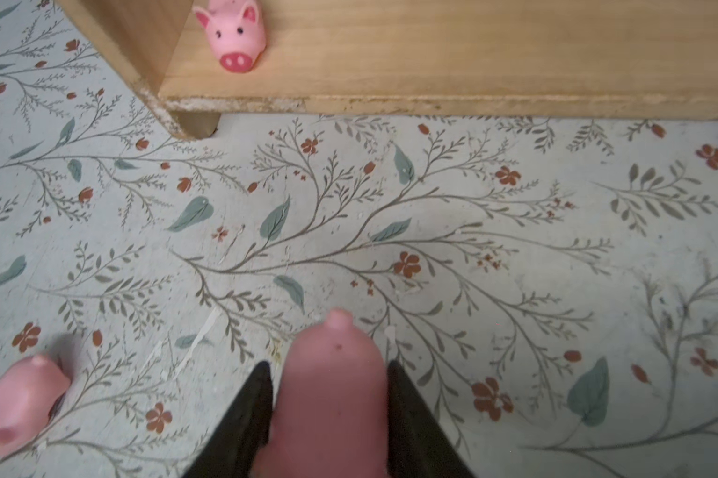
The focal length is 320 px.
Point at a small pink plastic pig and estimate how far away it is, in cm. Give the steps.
Pixel: (231, 21)
Endpoints: (207, 39), (261, 12)
Size in pixels = √((261 - 207)² + (39 - 12)²) = 60 px
Actual size ≈ 3.1 cm
Depth = focal length × actual size / size in pixels = 320 × 3.1 / 60 = 16.5 cm
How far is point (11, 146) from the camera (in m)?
0.266
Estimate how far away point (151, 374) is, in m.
0.185
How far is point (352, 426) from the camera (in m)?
0.074
